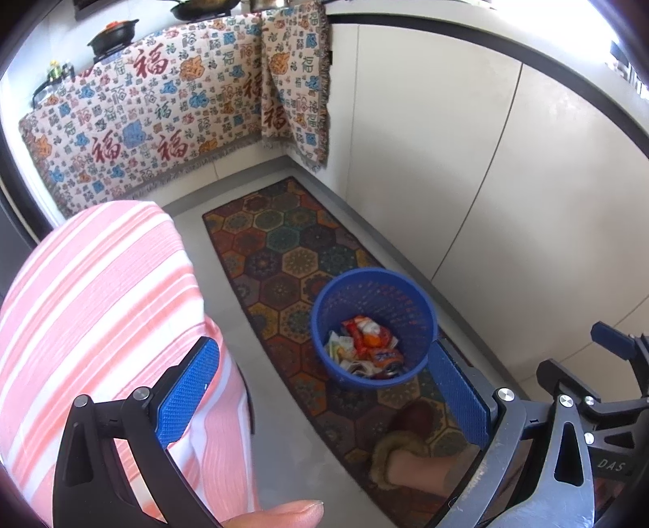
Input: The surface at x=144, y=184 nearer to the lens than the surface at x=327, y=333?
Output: Nope.
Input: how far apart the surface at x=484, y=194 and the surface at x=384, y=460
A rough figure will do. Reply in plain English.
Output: Straight-line distance, the surface at x=484, y=194 to the surface at x=384, y=460: 596 mm.
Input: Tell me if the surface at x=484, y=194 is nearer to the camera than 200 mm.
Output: Nope.
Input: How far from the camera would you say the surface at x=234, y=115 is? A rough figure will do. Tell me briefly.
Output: The surface at x=234, y=115 sits 869 mm from the camera.
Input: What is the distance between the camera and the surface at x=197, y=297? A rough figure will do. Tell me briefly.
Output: The scene depth at the surface at x=197, y=297 is 275 mm.
